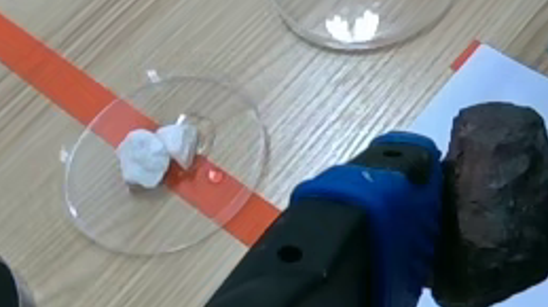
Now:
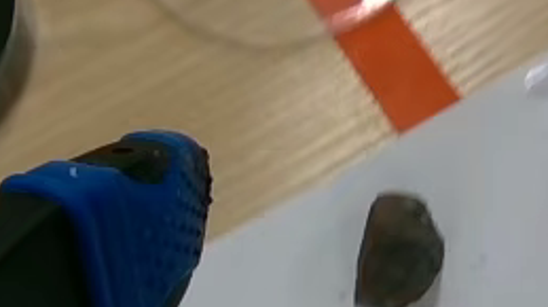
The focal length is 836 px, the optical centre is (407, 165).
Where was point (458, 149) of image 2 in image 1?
hidden
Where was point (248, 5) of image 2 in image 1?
[163, 227]
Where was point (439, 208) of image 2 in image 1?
hidden
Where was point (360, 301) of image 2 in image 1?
out of view
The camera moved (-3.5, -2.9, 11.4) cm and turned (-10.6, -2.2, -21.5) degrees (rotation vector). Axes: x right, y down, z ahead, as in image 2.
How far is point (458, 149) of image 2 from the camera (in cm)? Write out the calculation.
In image 1: hidden, so can't triangulate
Depth ≈ 21.4 cm
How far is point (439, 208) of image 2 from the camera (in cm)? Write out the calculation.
In image 1: hidden, so can't triangulate
Depth ≈ 20.8 cm
